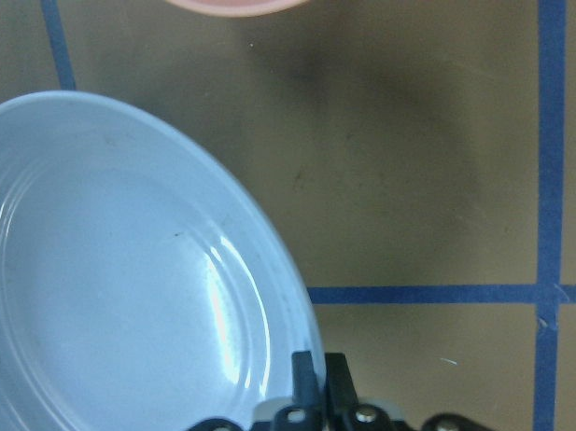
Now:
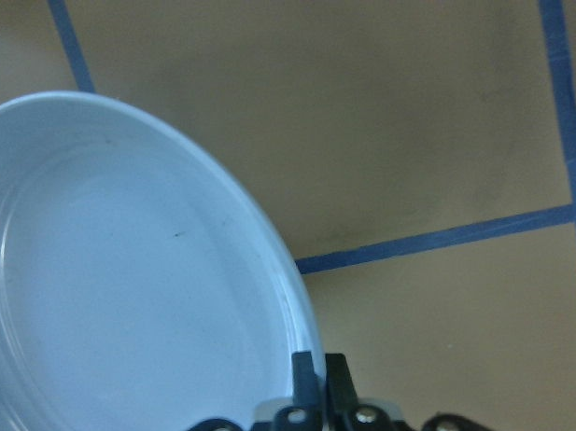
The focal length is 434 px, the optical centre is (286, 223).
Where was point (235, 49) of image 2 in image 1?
out of view
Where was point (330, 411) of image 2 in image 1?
on the gripper
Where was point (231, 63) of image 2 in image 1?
out of view
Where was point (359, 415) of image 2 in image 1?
on the gripper
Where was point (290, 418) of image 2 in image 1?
on the gripper
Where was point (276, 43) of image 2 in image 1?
out of view
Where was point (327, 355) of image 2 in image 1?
on the gripper
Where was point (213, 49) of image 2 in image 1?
out of view
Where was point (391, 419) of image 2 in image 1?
on the gripper
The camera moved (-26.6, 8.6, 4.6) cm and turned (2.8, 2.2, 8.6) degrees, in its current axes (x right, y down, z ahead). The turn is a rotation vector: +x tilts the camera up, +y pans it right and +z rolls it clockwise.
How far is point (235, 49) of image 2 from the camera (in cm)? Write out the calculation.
In image 1: out of view, so can't triangulate
Depth by eye ≈ 23.1 cm
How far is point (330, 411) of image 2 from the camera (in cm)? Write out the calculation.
In image 1: it moves with the camera, so can't triangulate
Depth by eye ≈ 13.4 cm
